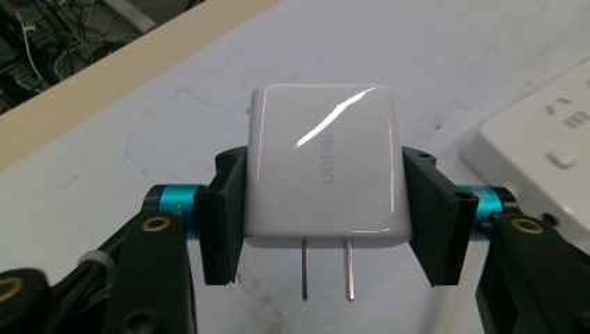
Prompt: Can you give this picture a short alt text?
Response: A robot gripper holds a white UGREEN plug-in charger above a pale, scuffed tabletop.

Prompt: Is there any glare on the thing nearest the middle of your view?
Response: Yes, a bright streak on its glossy surface

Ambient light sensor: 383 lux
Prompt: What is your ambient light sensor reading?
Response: My ambient light sensor reads 383 lux.

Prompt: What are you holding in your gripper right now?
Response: A white two-prong charger

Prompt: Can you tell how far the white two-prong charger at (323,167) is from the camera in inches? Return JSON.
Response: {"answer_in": 3.9}

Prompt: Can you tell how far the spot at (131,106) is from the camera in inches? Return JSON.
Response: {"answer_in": 10.6}

